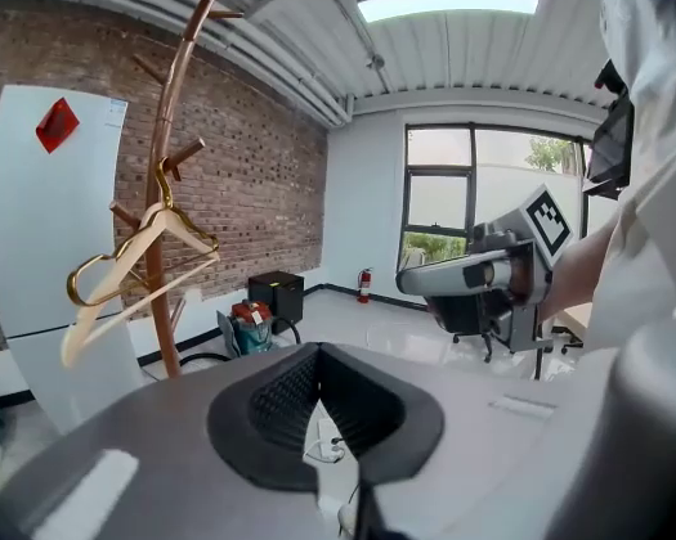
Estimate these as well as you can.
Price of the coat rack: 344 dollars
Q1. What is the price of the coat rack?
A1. The coat rack costs 344 dollars.

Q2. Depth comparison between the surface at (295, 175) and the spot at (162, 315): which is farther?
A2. surface at (295, 175)

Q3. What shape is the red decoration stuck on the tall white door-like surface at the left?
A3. It is a diamond shape.

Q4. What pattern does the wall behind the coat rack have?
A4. It has a pattern of exposed bricks laid in rows.

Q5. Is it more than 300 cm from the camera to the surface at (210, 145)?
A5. no

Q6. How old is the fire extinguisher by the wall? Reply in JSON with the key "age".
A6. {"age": "cannot tell from the photo"}

